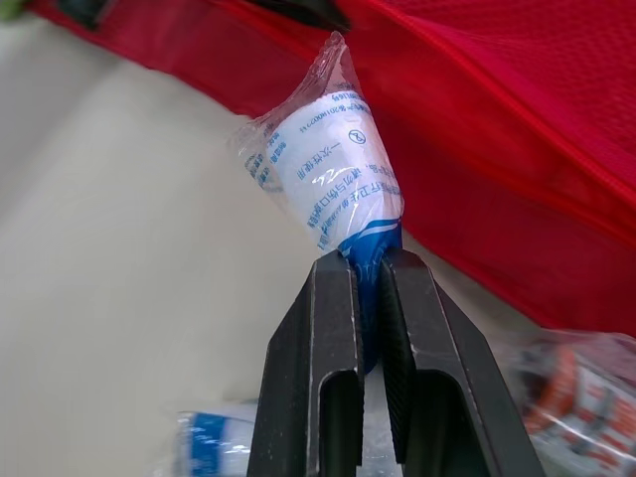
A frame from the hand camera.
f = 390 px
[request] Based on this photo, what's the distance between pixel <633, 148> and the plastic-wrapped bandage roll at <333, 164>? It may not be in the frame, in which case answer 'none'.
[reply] approx 92 millimeters
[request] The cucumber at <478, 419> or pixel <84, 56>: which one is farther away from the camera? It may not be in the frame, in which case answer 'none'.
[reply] none
